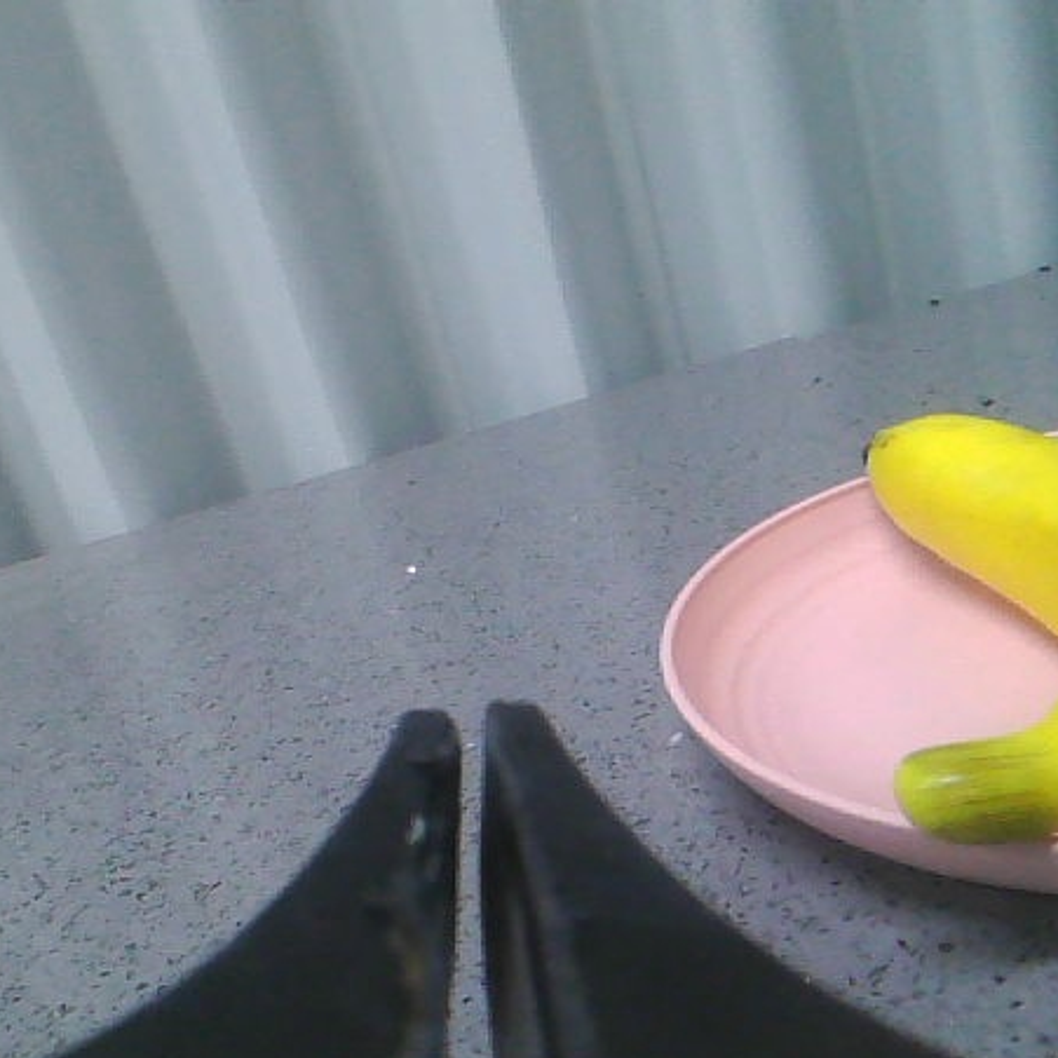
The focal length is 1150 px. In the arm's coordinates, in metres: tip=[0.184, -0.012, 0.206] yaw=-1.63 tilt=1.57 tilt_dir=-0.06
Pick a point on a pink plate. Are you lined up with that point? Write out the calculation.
Pink plate: pixel (815, 679)
Spot straight below the gripper: below the image
Gap right in the image ≈ 0.079 m
Gap up in the image ≈ 0.186 m
Image right, in the arm's axes = (cos(yaw), sin(yaw)) = (cos(-1.63), sin(-1.63)) = (-0.059, -0.998)
Image up, in the arm's axes = (-sin(yaw), cos(yaw)) = (0.998, -0.059)
Move = gap right × image right + gap up × image up = 0.079 × (-0.059, -0.998) + 0.186 × (0.998, -0.059) = (0.181, -0.090) m
New position = tip + move = (0.184, -0.012) + (0.181, -0.090) = (0.365, -0.102) m
Length of the move = √(0.181² + (-0.090)²) = 0.202 m
Lined up (within 0.02 m)? 0.202 ≥ 0.02, so no
